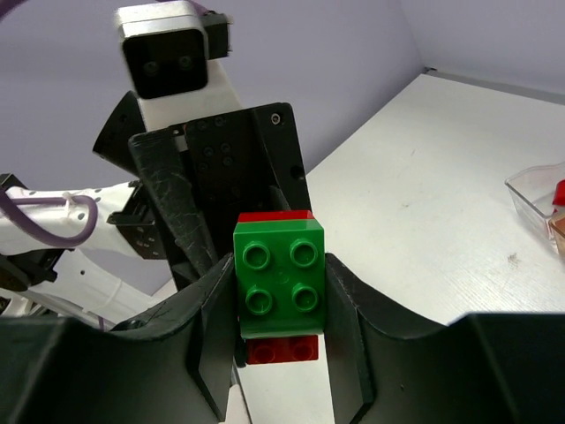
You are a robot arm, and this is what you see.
**Question:** whats the distance to the green lego near (279,253) from the gripper fingers
No need to be exact. Tell me briefly.
**Answer:** Around 3cm, I'd say.

